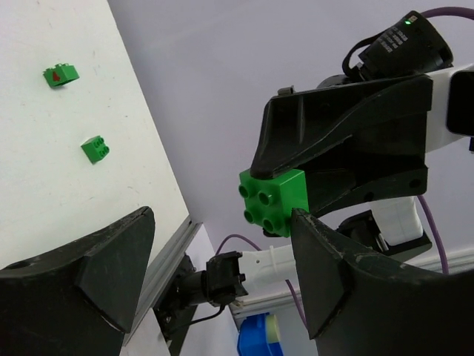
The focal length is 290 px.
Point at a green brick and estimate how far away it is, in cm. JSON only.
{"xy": [58, 76], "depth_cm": 41.1}
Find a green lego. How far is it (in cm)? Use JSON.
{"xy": [270, 199], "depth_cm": 14.4}
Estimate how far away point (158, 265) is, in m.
0.563
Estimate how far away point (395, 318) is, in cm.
5.5
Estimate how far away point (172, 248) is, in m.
0.639
